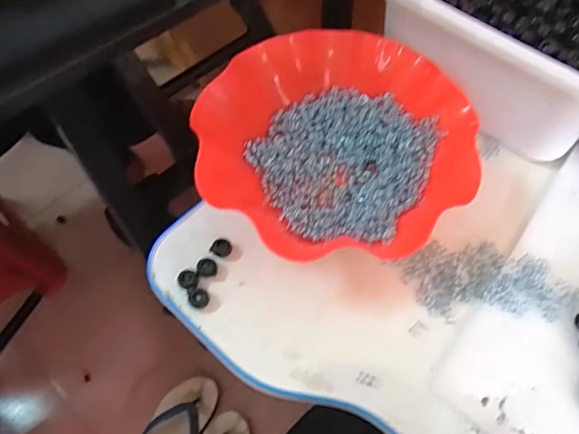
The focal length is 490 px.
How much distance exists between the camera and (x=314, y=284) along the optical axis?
0.40 metres

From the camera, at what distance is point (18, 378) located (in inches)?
40.25

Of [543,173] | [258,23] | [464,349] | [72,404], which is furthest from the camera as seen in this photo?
[72,404]

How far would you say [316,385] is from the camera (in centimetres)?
35.7

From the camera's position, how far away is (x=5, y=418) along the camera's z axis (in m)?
1.01

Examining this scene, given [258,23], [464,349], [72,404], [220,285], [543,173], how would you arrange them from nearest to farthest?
[464,349], [220,285], [543,173], [258,23], [72,404]

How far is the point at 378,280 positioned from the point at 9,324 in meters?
0.94

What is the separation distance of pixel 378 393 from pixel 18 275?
35.61 inches

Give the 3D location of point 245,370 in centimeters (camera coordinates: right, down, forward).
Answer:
(-2.9, 11.0, 36.5)

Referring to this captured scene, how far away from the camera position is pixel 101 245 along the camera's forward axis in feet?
3.68

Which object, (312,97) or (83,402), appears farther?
(83,402)

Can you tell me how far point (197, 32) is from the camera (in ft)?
4.34

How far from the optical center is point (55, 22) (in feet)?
1.27

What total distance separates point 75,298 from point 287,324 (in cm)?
83.1

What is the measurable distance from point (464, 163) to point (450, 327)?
0.428 ft

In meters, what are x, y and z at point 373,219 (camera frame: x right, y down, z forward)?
(0.067, 0.002, 0.377)

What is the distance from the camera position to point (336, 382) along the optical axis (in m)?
0.36

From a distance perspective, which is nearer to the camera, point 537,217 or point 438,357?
point 438,357

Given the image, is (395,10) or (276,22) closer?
(395,10)

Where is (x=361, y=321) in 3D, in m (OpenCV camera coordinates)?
(0.057, 0.080, 0.378)

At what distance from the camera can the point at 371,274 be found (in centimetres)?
39.5

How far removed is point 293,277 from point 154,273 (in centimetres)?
10.9

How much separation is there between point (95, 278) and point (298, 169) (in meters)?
0.80
